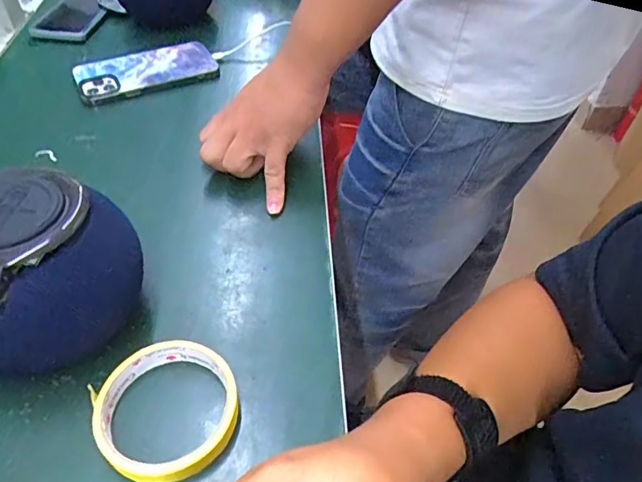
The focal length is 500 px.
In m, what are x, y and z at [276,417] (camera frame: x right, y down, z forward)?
(-0.030, 0.118, 0.335)

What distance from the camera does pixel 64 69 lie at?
1.895 ft

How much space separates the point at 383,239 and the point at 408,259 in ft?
0.210

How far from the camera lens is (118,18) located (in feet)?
2.174

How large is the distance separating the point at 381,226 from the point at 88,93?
1.338 ft

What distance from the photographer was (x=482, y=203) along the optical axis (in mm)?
736

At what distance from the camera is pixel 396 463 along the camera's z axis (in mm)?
251

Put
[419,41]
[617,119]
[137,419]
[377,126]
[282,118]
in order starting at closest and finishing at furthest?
[137,419] < [282,118] < [419,41] < [377,126] < [617,119]

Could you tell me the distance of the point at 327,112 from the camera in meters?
1.161

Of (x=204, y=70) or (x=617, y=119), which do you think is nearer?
(x=204, y=70)

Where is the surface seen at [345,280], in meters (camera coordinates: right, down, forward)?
(0.041, 0.066, 0.824)

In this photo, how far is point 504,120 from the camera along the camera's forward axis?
1.829 ft

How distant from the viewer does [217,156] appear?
0.460 meters

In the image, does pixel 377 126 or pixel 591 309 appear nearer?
pixel 591 309

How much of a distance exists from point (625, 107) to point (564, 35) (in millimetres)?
1873

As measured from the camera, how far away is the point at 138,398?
1.119 ft

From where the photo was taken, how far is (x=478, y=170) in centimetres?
64.3

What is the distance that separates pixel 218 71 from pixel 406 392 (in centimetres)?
44.3

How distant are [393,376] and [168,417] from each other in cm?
99.7

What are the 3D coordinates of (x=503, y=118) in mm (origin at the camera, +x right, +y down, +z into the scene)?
(206, -138, 556)

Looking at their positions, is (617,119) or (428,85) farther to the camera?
(617,119)

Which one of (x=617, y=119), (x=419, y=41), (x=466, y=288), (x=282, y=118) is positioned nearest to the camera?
(x=282, y=118)

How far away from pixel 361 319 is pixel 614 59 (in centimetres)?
52.8
